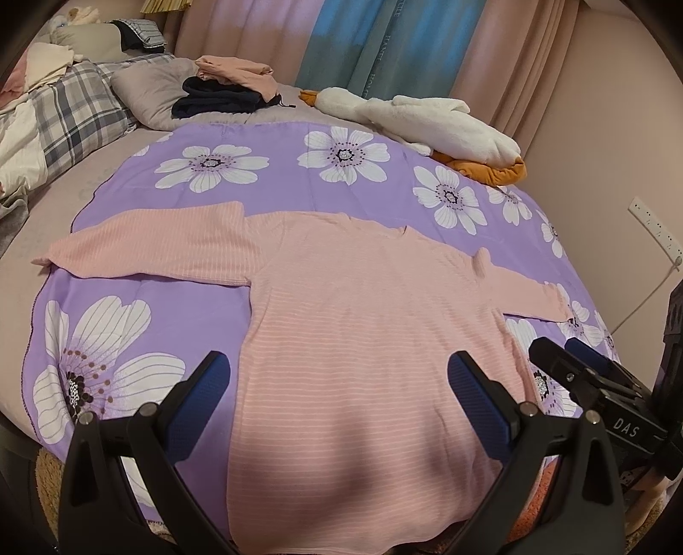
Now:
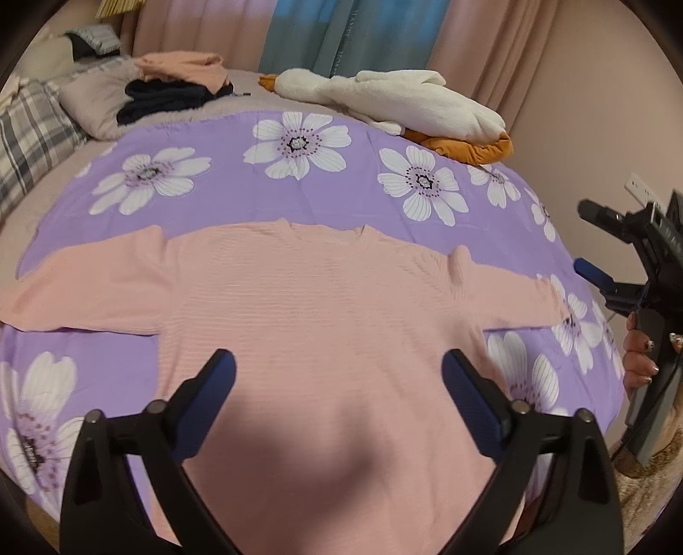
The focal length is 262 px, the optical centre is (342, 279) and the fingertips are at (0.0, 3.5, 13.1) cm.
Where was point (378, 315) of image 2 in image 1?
[423, 291]
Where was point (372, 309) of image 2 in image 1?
[417, 286]
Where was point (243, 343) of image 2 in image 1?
[320, 300]
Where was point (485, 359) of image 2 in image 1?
[505, 333]
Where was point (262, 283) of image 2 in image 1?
[332, 258]
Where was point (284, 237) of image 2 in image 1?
[345, 226]
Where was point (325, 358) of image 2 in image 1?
[385, 317]
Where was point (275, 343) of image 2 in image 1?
[345, 303]
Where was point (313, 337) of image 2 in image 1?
[374, 302]
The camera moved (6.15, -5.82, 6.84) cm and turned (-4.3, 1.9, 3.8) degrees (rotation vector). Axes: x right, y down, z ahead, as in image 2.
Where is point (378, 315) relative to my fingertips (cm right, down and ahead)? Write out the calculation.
Match in image 1: (423, 291)
Lens distortion: small
Without the rotation = (423, 291) rotated by (4.3, -1.9, -3.8) degrees = (414, 266)
Disparity in y = 266 - 315 = -49 px
Pixels from centre = 266 - 279 = -13 px
Depth = (focal length * move down - pixels from centre * move ahead) / disparity = (262 * (-5.82) - (-13) * 6.84) / (-49) = (-1524.84 - (-88.92)) / (-49) = -1435.92 / (-49) = 29.3 cm
Right of the camera = (x - centre x) * depth / focal length = (378 - 342) * 29.3 / 262 = 4.0 cm
Down from the camera = (y - centre y) * depth / focal length = (315 - 279) * 29.3 / 262 = 4.0 cm
From the fingertips = (right, down, depth) - fingertips = (4.0, 4.0, 29.3) - (0.0, 3.5, 13.1) = (4.0, 0.5, 16.2) cm
Would the fingertips close on that exact spot? no
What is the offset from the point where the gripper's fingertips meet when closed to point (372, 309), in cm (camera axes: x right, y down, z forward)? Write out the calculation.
Match in image 1: (417, 286)
Lens distortion: small
Without the rotation = (417, 286) rotated by (4.3, -1.9, -3.8) degrees = (407, 262)
Disparity in y = 262 - 309 = -47 px
Pixels from centre = 262 - 279 = -17 px
Depth = (focal length * move down - pixels from centre * move ahead) / disparity = (262 * (-5.82) - (-17) * 6.84) / (-47) = (-1524.84 - (-116.28)) / (-47) = -1408.56 / (-47) = 30.0 cm
Right of the camera = (x - centre x) * depth / focal length = (372 - 342) * 30.0 / 262 = 3.4 cm
Down from the camera = (y - centre y) * depth / focal length = (309 - 279) * 30.0 / 262 = 3.4 cm
From the fingertips = (right, down, depth) - fingertips = (3.4, 3.4, 30.0) - (0.0, 3.5, 13.1) = (3.4, -0.1, 16.9) cm
Would the fingertips close on that exact spot? no
